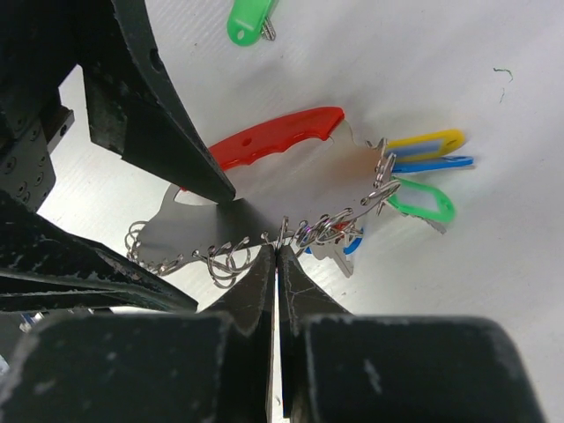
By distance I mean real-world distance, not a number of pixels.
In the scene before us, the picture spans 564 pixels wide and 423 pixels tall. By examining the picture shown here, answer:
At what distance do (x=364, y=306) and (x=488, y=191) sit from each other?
0.098 m

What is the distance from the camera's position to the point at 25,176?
0.423 ft

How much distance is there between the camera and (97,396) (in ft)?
0.095

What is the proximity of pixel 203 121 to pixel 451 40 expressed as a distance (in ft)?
0.497

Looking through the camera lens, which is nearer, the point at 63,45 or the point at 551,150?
the point at 63,45

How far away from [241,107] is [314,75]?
49mm

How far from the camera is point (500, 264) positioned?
0.629 feet

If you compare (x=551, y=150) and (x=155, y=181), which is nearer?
(x=551, y=150)

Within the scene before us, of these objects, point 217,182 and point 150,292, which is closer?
point 150,292

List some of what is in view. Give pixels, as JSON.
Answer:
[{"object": "keyring", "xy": [331, 231]}]

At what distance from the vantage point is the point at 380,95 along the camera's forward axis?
0.636ft

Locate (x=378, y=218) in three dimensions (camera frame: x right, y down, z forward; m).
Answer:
(0.058, 0.003, 0.206)

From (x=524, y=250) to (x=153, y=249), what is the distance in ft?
0.663

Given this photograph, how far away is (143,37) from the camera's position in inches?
4.90

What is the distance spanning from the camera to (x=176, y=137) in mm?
149

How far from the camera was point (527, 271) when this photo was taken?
0.189m

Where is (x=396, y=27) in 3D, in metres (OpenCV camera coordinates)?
(0.062, -0.101, 0.186)

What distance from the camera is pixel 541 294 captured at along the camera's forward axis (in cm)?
18.9
